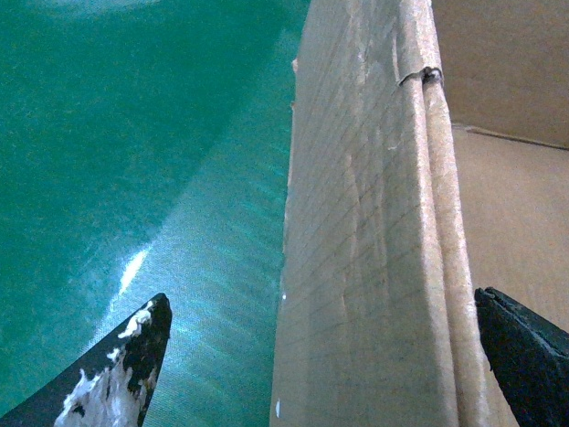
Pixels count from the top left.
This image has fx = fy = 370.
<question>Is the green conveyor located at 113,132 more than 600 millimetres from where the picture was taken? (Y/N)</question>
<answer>N</answer>
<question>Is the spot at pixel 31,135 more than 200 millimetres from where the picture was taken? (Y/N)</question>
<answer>Y</answer>
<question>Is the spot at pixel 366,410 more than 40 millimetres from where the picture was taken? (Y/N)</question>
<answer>Y</answer>
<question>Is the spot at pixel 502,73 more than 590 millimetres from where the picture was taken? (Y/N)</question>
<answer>N</answer>
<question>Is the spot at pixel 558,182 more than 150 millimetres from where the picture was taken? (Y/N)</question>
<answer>Y</answer>
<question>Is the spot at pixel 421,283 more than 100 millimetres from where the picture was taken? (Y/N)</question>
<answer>N</answer>
